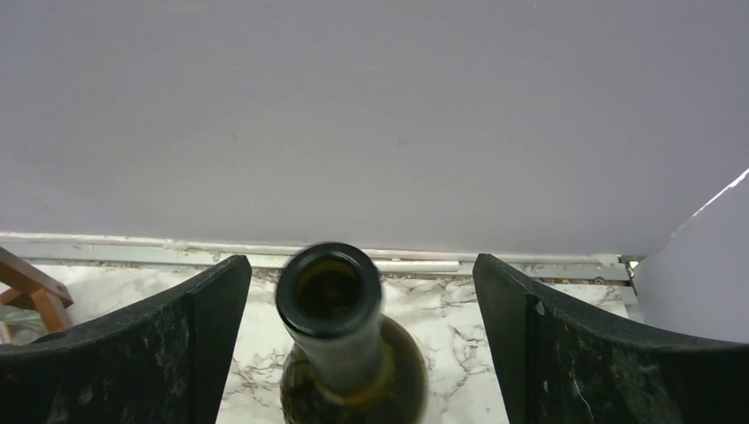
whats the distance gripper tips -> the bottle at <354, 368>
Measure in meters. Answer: About 0.039m from the bottle at <354, 368>.
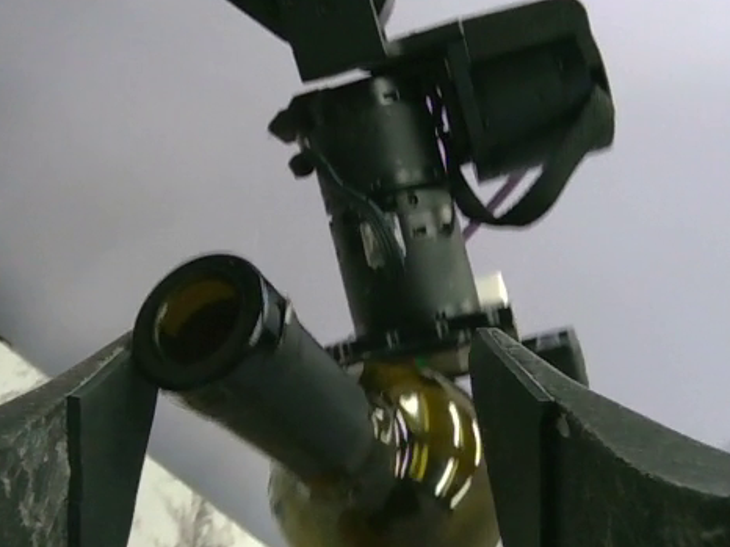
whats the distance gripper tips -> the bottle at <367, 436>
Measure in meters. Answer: About 0.037m from the bottle at <367, 436>.
